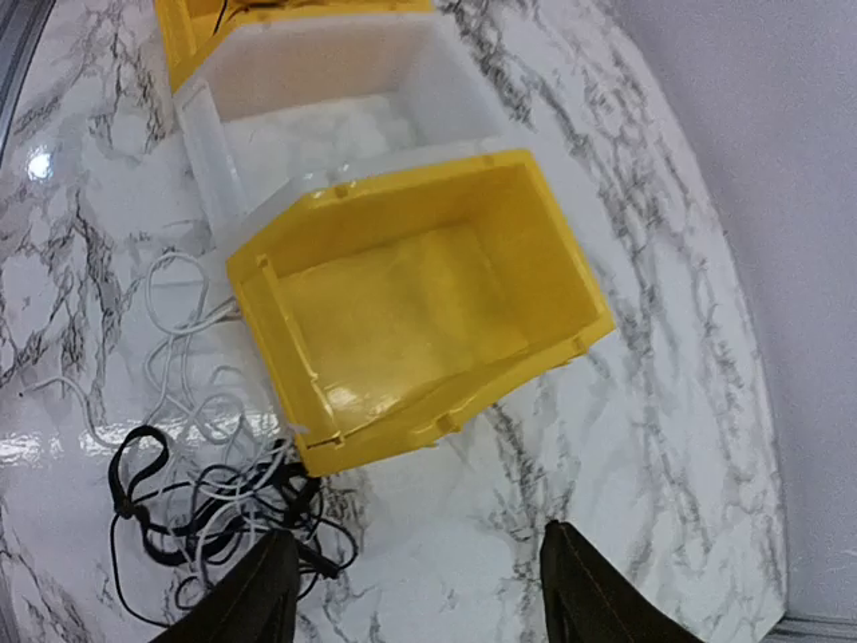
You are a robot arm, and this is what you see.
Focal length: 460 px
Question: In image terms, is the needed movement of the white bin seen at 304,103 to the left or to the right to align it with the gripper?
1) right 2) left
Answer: 1

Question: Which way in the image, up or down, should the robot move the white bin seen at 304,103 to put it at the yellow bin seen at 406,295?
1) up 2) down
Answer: 2

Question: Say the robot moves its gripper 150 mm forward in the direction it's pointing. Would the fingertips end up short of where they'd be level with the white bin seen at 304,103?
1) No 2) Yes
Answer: 2

